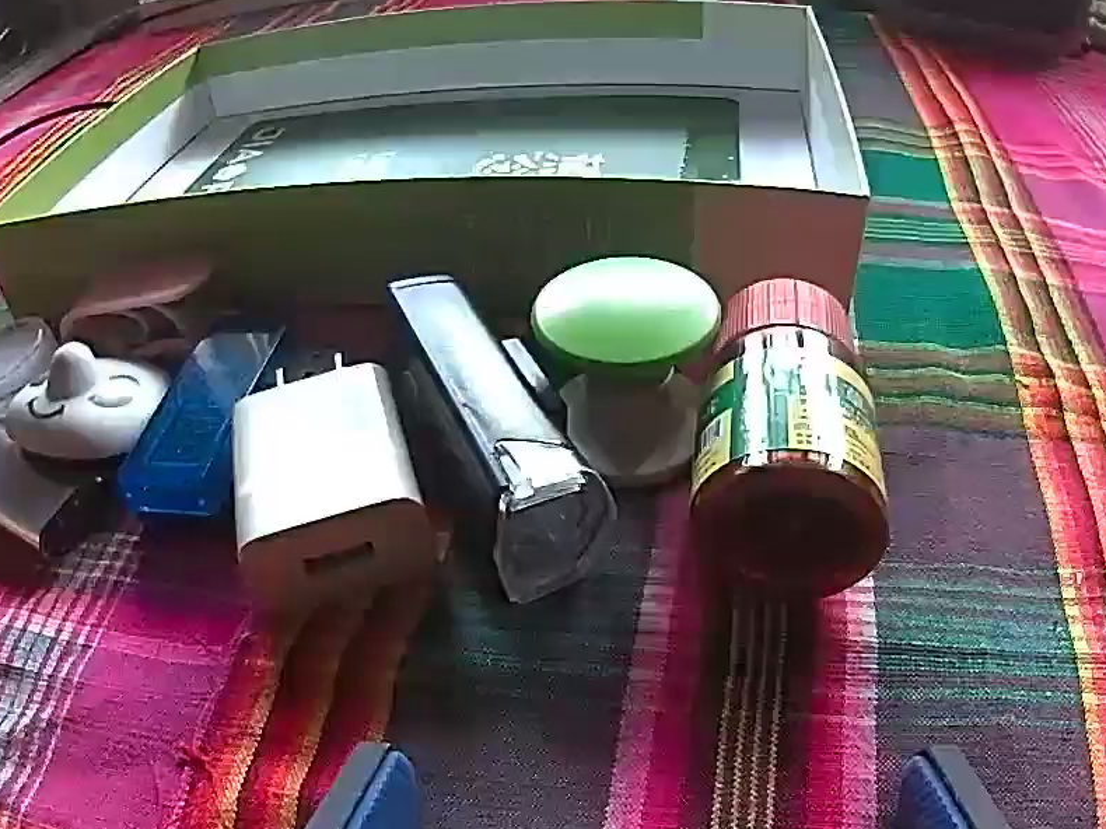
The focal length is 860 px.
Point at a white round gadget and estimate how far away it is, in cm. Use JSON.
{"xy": [83, 415], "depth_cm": 15.0}
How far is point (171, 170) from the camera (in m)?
0.263
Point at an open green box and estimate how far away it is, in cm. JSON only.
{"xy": [433, 219], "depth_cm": 17.8}
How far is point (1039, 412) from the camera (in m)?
0.176
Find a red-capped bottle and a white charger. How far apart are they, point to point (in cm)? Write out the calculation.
Red-capped bottle: pixel (790, 443), depth ≈ 12.6 cm
White charger: pixel (328, 485), depth ≈ 13.5 cm
Gap across the image ≈ 7.4 cm
Depth gap = 13.5 - 12.6 = 0.9 cm
Distance = √(gap across the image² + depth gap²) = √(7.4² + 0.9²) = 7.5 cm
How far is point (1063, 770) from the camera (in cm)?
12.3
